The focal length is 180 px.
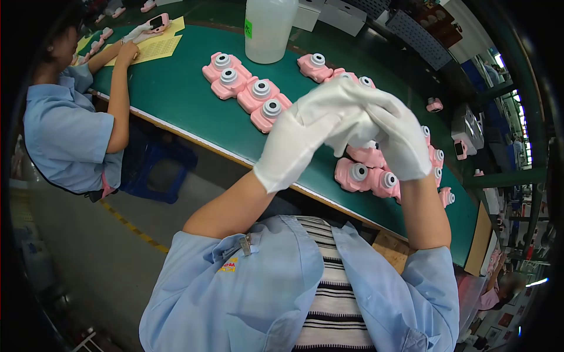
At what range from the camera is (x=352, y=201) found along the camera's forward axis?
0.363m

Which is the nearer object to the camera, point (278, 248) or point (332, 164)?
point (278, 248)

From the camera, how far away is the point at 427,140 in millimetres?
398

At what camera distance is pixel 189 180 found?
1.008m

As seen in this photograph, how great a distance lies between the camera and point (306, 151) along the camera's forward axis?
19.1cm

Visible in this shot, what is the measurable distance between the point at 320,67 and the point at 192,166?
0.908 m

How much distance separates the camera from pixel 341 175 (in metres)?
0.343

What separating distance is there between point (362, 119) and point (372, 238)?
2.184ft

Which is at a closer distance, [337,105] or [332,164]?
[337,105]

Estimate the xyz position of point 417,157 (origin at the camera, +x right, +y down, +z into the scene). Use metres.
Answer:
(0.159, -0.033, 0.172)

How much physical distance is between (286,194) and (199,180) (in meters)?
0.775

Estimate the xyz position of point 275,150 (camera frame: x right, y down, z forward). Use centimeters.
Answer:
(-1.1, -3.8, 20.0)

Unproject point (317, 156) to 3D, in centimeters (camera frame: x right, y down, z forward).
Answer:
(6.4, -5.5, 35.5)

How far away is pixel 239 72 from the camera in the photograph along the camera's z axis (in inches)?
12.31

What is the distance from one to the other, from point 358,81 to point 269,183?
33.0 centimetres

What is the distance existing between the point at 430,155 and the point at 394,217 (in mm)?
238

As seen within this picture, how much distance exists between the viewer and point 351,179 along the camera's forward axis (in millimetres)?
334

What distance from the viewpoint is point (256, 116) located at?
12.55 inches

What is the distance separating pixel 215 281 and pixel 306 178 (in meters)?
0.249

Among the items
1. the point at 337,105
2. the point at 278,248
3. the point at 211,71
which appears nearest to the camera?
the point at 337,105

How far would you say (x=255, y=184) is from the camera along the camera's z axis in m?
0.235

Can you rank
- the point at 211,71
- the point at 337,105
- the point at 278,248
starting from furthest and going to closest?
1. the point at 211,71
2. the point at 278,248
3. the point at 337,105
